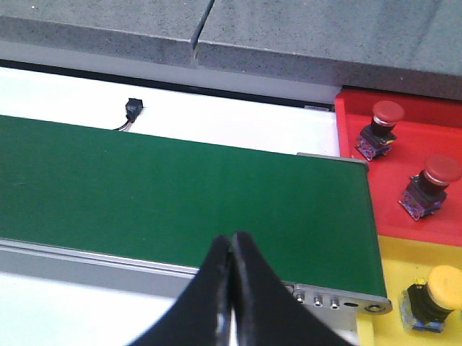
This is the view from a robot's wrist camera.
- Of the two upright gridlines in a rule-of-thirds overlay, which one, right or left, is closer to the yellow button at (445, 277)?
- right
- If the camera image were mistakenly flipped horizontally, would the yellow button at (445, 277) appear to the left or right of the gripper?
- left
